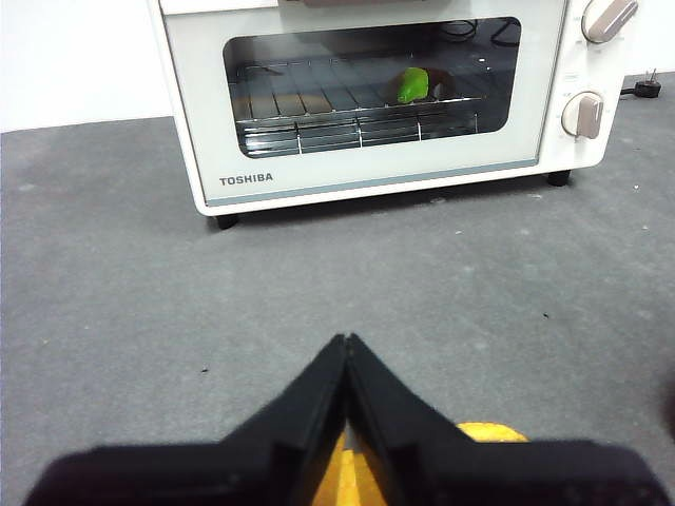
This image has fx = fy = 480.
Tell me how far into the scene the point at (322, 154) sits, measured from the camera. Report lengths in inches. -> around 15.2 in
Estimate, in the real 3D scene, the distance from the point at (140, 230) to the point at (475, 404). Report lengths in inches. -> around 12.7 in
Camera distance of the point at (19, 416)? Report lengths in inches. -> around 10.4 in
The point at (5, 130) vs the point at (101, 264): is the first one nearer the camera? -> nope
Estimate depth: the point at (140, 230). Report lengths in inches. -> around 17.0 in
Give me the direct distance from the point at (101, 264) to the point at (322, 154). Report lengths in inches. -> around 7.8 in
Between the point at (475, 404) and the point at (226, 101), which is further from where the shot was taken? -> the point at (226, 101)
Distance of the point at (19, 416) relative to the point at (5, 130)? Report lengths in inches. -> around 23.3 in
